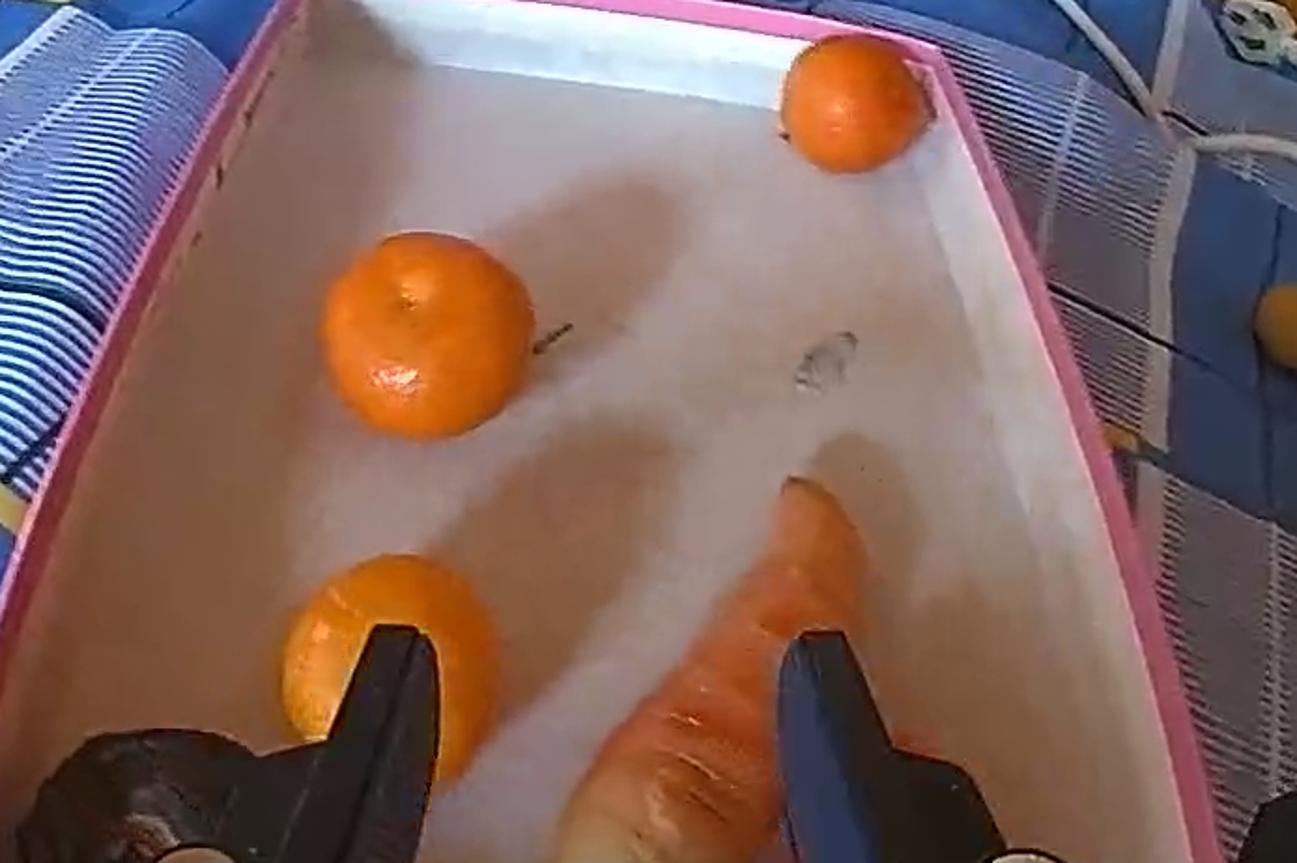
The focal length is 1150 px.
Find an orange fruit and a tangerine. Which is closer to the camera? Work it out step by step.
Orange fruit: at (428, 324), depth ≈ 20.3 cm
Tangerine: at (855, 103), depth ≈ 29.1 cm
Compare the depths: 20.3 < 29.1
Closer to the camera: orange fruit
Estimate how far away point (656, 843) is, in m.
0.142
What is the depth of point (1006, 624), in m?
0.212
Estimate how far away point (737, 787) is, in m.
0.150
